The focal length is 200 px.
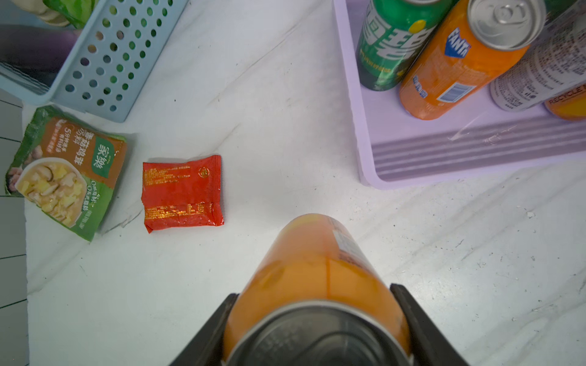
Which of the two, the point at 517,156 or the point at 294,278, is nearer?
the point at 294,278

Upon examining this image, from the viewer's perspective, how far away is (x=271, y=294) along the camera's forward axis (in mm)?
66

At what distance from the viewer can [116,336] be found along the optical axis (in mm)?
253

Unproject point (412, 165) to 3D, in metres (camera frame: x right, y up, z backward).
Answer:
(0.134, 0.021, -0.252)

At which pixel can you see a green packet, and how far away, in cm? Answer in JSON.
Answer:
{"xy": [67, 170], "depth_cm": 26.1}

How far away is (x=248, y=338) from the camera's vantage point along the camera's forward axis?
6.0cm

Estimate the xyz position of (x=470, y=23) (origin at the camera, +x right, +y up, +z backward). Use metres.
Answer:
(0.121, 0.109, -0.149)

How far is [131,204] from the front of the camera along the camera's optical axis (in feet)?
0.87

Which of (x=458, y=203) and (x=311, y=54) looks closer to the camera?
(x=458, y=203)

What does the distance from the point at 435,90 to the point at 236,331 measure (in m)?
0.24

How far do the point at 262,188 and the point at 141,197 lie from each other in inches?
5.92

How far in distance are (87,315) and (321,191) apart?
1.073ft

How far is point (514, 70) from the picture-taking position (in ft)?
0.73

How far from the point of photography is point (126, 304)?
256mm

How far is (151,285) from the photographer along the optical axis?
256 mm

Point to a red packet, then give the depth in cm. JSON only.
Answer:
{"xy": [182, 193], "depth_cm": 24.5}

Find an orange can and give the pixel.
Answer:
(312, 253)

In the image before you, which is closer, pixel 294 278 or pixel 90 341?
pixel 294 278

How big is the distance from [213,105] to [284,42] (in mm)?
122

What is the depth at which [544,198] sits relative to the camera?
0.24 meters
